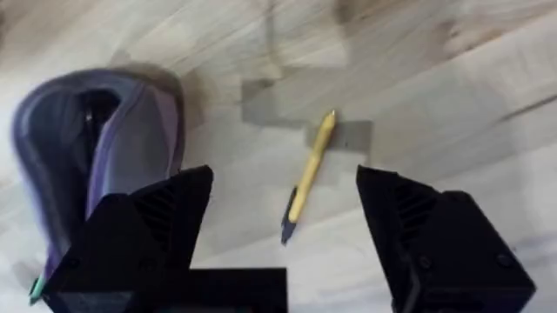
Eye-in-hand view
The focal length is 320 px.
How far is the point at (161, 35) from where the picture was taken?
It's 274mm away.
between the point at (197, 146) and the point at (260, 30) which is further from camera
The point at (197, 146) is further away.
State how much farther from the camera the point at (217, 104) is than the point at (333, 55).
It's 40mm farther away.
Is the point at (113, 19) set back farther from the camera than the point at (8, 94)?
no
